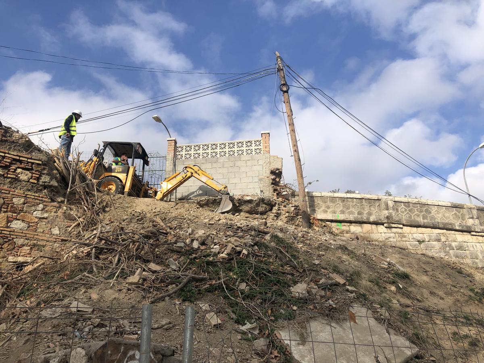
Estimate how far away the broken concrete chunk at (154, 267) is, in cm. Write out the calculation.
Opposite edges: (148, 264), (160, 270)
Physical span ≈ 25.4 cm
Span in pixels = √((160 − 148)² + (270 − 264)²) = 13 px
Focal length ≈ 340 px
Distance = focal length × physical span ÷ span in pixels = 340 × 25.4 ÷ 13 = 664.3 cm
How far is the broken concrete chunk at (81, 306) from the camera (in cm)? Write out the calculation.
Opposite edges: (69, 306), (93, 308)
Physical span ≈ 36.4 cm
Span in pixels = √((93 − 69)² + (308 − 306)²) = 24 px
Distance = focal length × physical span ÷ span in pixels = 340 × 36.4 ÷ 24 = 515.7 cm
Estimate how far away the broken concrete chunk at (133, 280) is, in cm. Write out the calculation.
Opposite edges: (126, 279), (141, 280)
Physical span ≈ 27.0 cm
Span in pixels = √((141 − 126)² + (280 − 279)²) = 15 px
Distance = focal length × physical span ÷ span in pixels = 340 × 27.0 ÷ 15 = 612.0 cm
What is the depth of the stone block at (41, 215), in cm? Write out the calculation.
Opposite edges: (32, 213), (48, 215)
Physical span ≈ 35.2 cm
Span in pixels = √((48 − 32)² + (215 − 213)²) = 16 px
Distance = focal length × physical span ÷ span in pixels = 340 × 35.2 ÷ 16 = 748.0 cm
